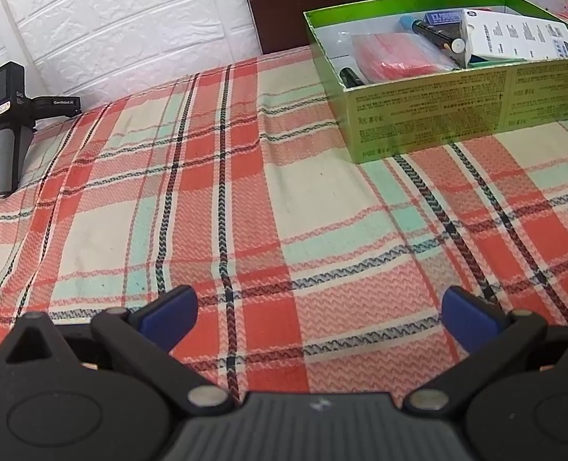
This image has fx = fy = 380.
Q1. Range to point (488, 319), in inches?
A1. The distance from the camera to point (488, 319) is 3.7 in.

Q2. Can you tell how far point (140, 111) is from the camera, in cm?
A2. Point (140, 111) lies at roughly 44.8 cm from the camera.

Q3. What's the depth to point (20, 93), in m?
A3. In this image, the depth of point (20, 93) is roughly 0.395 m.

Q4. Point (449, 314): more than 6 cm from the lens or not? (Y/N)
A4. Y

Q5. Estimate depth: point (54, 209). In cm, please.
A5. The distance from the camera to point (54, 209) is 34.9 cm.

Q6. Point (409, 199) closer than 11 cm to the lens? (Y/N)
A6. N

